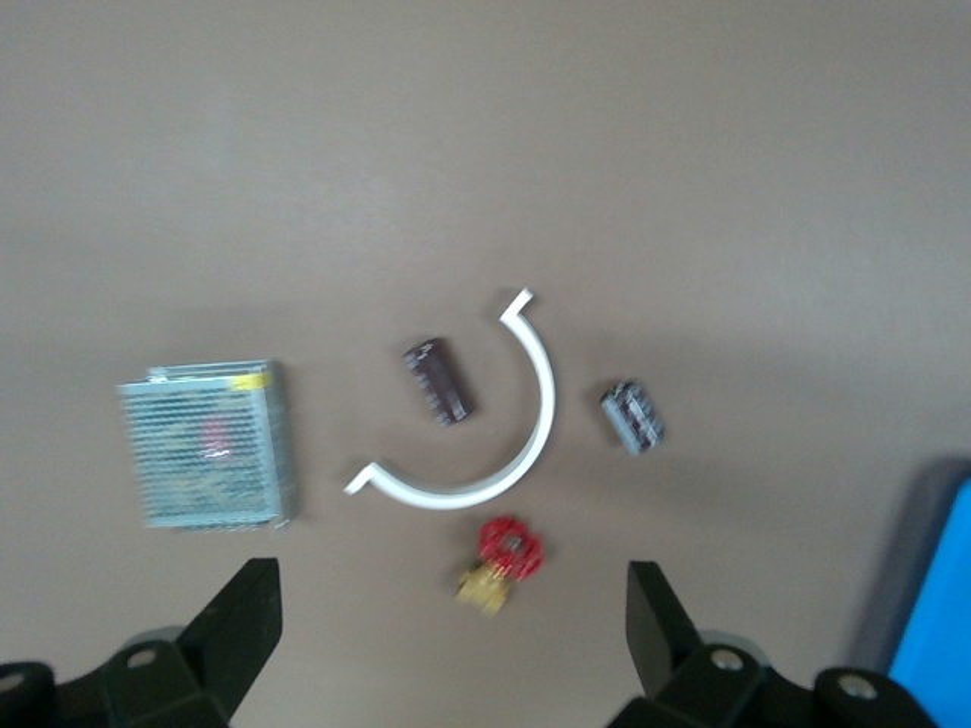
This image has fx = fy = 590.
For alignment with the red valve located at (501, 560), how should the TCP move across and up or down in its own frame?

18 millimeters to the right and 99 millimeters down

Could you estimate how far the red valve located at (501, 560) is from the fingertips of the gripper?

275 millimeters

